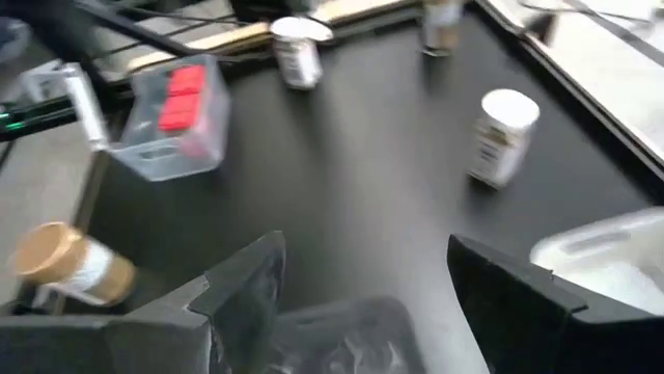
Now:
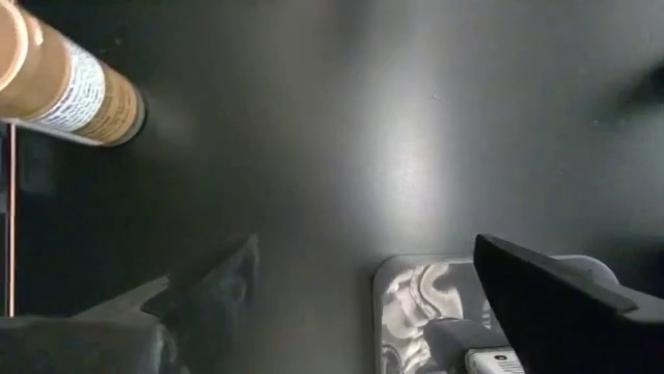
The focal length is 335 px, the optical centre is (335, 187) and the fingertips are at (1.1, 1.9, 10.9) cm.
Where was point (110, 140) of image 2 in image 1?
[109, 300]
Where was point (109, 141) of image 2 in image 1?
[108, 301]
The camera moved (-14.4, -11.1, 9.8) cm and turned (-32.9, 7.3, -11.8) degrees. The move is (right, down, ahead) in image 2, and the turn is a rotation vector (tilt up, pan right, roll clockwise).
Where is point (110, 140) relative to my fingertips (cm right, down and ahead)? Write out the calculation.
In image 1: (109, 300)
Lens distortion: small
Corrected for the turn = (109, 300) rotated by (32.9, -7.3, 11.8) degrees = (36, 44)
Disparity in y = 44 - 140 = -96 px
Pixels from centre = 44 - 187 = -143 px
Depth = (focal length · move down - pixels from centre · move ahead) / disparity = (335 · (-11.1) - (-143) · 9.8) / (-96) = (-3718.5 - (-1401.4)) / (-96) = -2317.1 / (-96) = 24.1 cm
Right of the camera ≈ -16.4 cm
Down from the camera ≈ -3.4 cm
Offset = (right, down, depth) - fingertips = (-16.4, -3.4, 24.1) - (1.1, 1.9, 10.9) = (-17.5, -5.3, 13.2) cm
Would closing now pinch that exact spot? no
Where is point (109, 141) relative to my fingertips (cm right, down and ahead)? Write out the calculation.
In image 1: (108, 301)
Lens distortion: small
Corrected for the turn = (108, 301) rotated by (32.9, -7.3, 11.8) degrees = (35, 45)
Disparity in y = 45 - 141 = -96 px
Pixels from centre = 45 - 187 = -142 px
Depth = (focal length · move down - pixels from centre · move ahead) / disparity = (335 · (-11.1) - (-142) · 9.8) / (-96) = (-3718.5 - (-1391.6)) / (-96) = -2326.9 / (-96) = 24.2 cm
Right of the camera ≈ -16.5 cm
Down from the camera ≈ -3.3 cm
Offset = (right, down, depth) - fingertips = (-16.5, -3.3, 24.2) - (1.1, 1.9, 10.9) = (-17.6, -5.2, 13.3) cm
Would closing now pinch that exact spot? no
